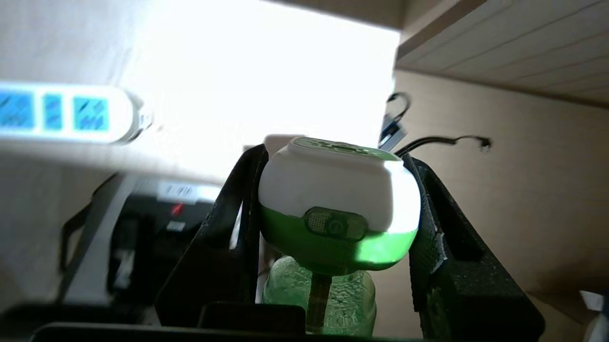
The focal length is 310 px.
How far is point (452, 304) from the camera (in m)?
0.072
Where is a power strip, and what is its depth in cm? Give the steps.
Location: (49, 112)
Edge pixels: (73, 141), (76, 85)
Apparent span = sqrt((76 - 73)^2 + (141 - 85)^2) = 56 px
Actual span ≈ 5.5 cm
Depth = focal length * actual span / apparent span = 310 * 5.5 / 56 = 30.4 cm
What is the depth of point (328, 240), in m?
0.087
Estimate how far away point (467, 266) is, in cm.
7.6
